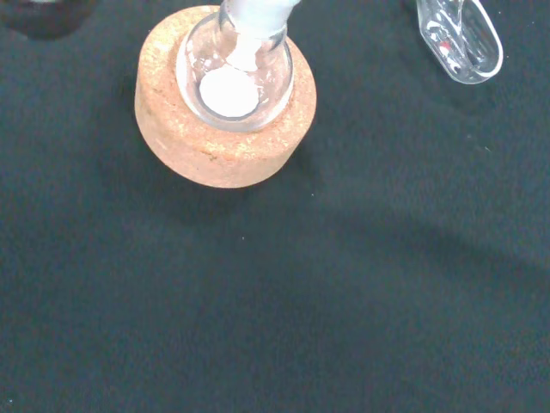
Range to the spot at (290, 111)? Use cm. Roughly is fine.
23
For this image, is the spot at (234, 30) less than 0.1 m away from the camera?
No
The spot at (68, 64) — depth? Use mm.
238
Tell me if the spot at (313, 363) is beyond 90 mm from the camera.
Yes
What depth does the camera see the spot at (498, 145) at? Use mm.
308
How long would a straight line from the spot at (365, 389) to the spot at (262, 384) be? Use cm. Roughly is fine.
5
